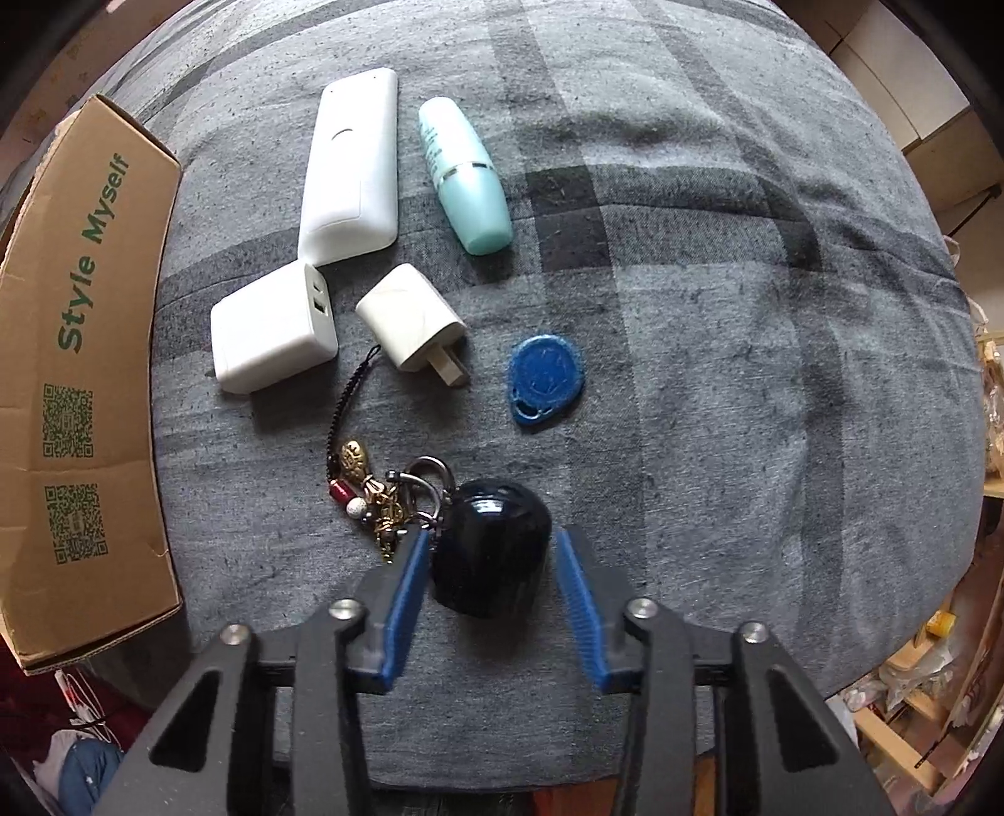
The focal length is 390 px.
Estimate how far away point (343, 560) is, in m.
0.142
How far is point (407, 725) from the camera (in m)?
0.137
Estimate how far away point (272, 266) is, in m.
0.144
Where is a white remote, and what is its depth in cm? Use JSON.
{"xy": [352, 167], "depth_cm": 13.1}
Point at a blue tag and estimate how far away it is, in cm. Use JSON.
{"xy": [544, 380], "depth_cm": 13.4}
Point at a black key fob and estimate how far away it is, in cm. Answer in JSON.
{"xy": [493, 553], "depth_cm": 11.5}
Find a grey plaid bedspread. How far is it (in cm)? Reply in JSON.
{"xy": [721, 282], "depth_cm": 12.9}
